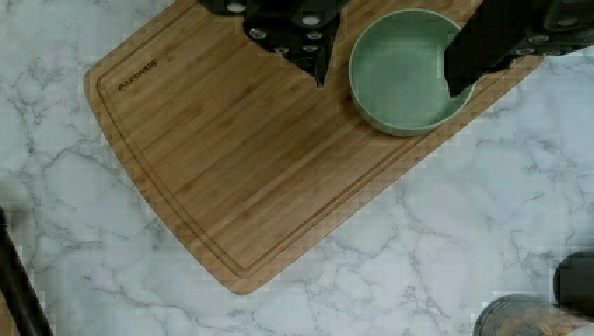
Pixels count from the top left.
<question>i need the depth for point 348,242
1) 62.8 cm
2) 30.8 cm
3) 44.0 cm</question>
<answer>3</answer>
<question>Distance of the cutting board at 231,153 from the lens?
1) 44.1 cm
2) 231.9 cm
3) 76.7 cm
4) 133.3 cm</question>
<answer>1</answer>
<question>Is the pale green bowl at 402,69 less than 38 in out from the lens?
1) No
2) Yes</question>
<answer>2</answer>
